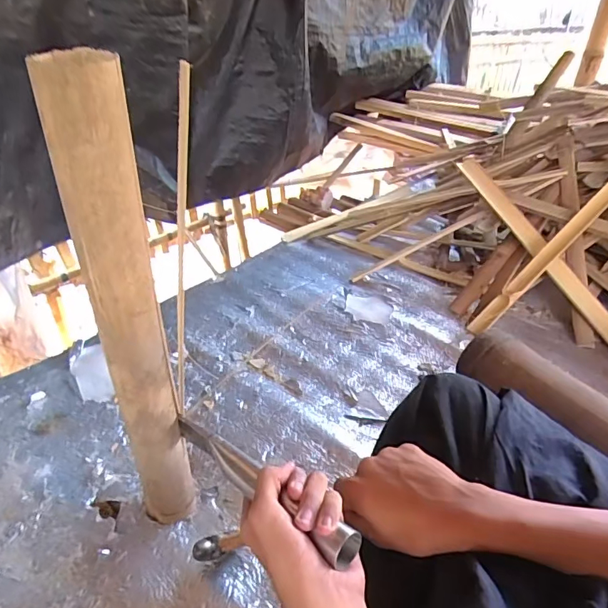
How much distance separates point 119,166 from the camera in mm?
334

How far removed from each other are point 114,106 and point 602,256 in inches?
42.14

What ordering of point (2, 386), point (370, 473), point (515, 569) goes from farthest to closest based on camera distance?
point (2, 386), point (370, 473), point (515, 569)

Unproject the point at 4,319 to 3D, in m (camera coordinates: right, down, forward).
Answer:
(-0.774, 0.040, 1.186)

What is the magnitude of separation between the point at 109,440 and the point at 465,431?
0.505m

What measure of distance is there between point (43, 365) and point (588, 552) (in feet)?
2.704

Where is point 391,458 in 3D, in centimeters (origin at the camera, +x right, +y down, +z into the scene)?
(8.4, 14.9, 44.2)

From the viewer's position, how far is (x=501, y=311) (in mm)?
872

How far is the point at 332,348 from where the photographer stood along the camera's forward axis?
85.3 centimetres

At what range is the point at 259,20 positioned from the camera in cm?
125.2

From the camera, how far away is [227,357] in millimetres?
831

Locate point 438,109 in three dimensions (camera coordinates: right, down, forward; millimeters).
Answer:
(525, -760, 1794)

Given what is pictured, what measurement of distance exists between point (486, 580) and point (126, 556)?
0.409 metres

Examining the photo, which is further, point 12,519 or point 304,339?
point 304,339

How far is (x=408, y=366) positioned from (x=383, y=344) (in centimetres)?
6.7

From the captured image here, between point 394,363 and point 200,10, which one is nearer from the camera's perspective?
point 394,363

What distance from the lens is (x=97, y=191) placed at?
335mm

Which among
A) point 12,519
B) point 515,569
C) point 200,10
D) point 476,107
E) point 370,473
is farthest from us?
point 476,107

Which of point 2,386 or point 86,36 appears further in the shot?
point 86,36

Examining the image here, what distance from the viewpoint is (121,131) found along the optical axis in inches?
12.67

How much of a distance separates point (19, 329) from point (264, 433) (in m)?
0.889

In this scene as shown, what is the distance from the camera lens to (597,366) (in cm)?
80.5

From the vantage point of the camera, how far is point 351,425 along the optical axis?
2.324 ft
